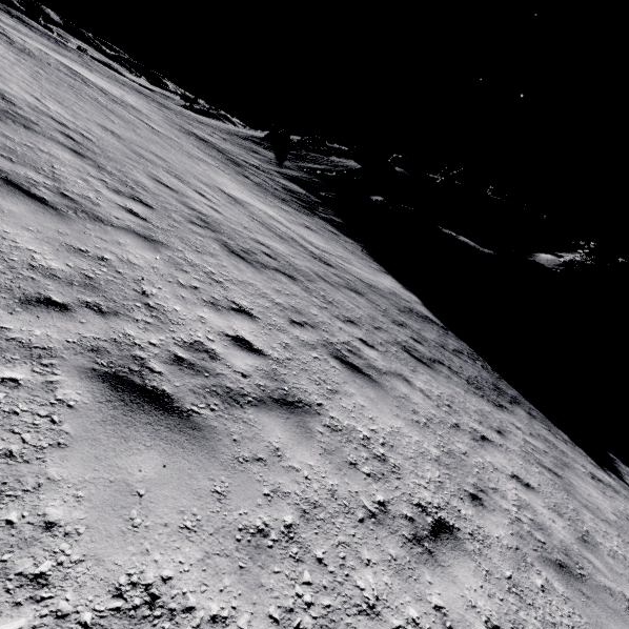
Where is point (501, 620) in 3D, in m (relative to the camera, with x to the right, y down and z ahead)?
(1.78, 2.91, 3.23)

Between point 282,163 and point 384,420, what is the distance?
35.8m

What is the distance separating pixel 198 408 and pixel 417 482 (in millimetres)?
2999

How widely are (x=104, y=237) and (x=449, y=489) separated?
629 centimetres

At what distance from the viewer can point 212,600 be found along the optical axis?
203 cm

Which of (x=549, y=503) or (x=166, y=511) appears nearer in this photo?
(x=166, y=511)

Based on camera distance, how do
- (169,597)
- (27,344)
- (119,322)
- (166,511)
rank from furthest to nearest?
1. (119,322)
2. (27,344)
3. (166,511)
4. (169,597)

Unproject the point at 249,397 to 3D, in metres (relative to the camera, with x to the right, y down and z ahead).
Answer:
(-0.75, 0.95, 3.89)

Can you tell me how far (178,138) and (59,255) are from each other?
832 inches

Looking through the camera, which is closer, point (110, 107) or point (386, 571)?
point (386, 571)

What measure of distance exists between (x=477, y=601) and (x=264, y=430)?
2.61m

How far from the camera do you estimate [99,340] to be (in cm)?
328

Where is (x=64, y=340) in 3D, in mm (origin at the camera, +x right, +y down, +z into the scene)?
(-2263, 233, 3033)

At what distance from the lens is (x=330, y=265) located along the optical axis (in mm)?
14779

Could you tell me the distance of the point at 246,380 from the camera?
413 centimetres

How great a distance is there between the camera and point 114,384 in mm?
2940

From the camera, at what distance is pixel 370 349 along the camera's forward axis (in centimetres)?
812

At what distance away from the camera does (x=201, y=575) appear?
210 centimetres

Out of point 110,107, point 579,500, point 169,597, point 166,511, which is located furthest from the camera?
point 110,107

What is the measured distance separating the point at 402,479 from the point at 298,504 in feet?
6.00

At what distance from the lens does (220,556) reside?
7.41ft

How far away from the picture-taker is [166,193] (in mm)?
9593

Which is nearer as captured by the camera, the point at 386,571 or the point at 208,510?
the point at 208,510
